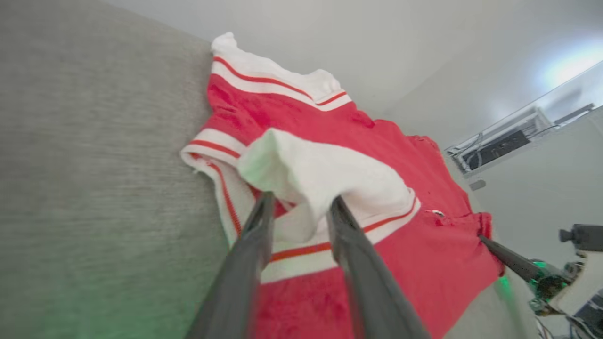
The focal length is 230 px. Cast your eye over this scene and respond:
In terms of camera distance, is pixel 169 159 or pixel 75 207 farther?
pixel 169 159

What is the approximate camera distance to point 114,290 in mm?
88

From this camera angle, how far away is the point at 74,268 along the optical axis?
8.5cm

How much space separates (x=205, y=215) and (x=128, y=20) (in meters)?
0.172

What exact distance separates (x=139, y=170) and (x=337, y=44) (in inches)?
15.87

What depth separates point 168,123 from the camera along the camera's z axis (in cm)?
14.3

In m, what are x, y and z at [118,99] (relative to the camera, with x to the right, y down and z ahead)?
(-0.106, -0.035, 0.133)

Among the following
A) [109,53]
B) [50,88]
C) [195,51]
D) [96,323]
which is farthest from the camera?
[195,51]

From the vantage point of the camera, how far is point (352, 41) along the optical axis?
1.398 feet

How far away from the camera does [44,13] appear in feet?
0.455

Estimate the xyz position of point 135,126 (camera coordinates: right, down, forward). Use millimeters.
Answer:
(-93, -18, 130)

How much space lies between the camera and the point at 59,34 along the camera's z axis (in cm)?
13.6

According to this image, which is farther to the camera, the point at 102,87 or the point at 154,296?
the point at 102,87

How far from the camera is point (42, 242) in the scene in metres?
0.083

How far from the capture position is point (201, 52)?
207 millimetres

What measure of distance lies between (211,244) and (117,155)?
0.215 feet

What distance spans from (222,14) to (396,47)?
1.102 feet

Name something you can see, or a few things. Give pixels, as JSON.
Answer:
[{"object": "white sleeve", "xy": [320, 174]}]
